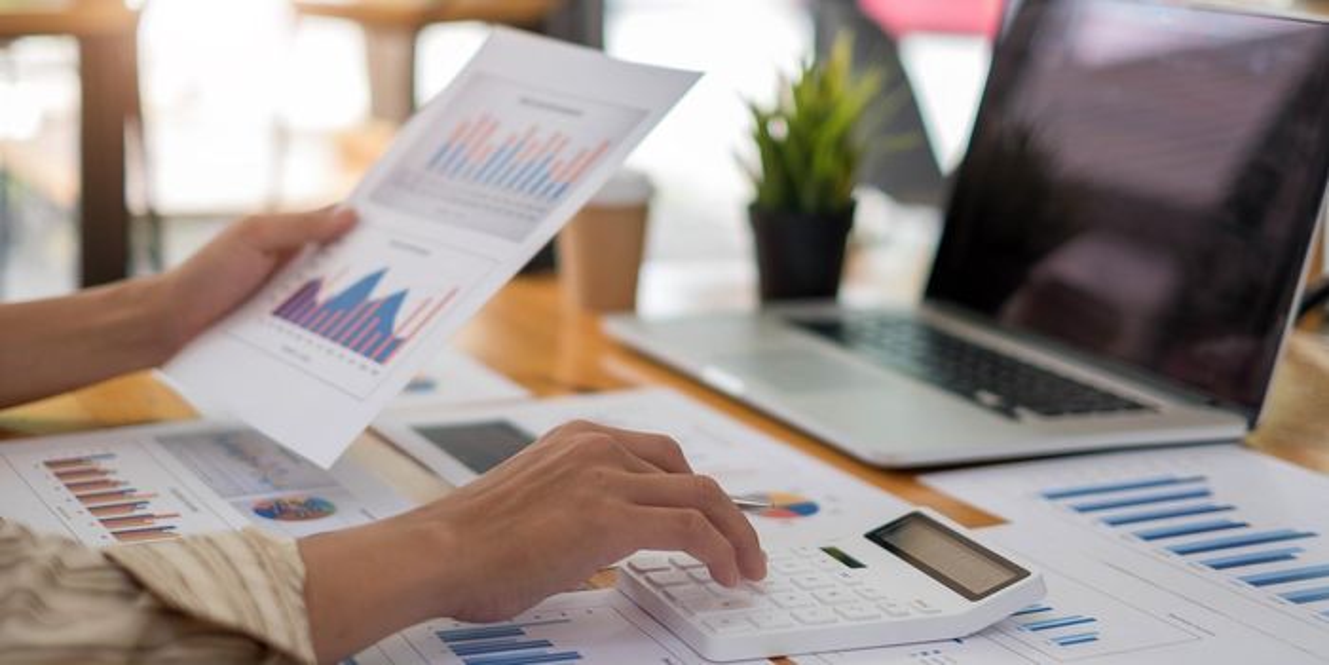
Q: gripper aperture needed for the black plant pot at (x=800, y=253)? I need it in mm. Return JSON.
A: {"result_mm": 69}
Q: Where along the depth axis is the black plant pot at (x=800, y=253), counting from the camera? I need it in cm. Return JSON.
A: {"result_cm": 196.4}
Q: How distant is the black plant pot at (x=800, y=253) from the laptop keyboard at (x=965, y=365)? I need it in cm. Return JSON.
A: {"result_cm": 23.0}
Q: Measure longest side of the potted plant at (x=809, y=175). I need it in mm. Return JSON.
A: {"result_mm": 198}
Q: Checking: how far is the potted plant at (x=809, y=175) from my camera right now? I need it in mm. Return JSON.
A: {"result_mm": 1948}
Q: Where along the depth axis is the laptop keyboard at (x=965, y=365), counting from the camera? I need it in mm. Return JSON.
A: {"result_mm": 1774}
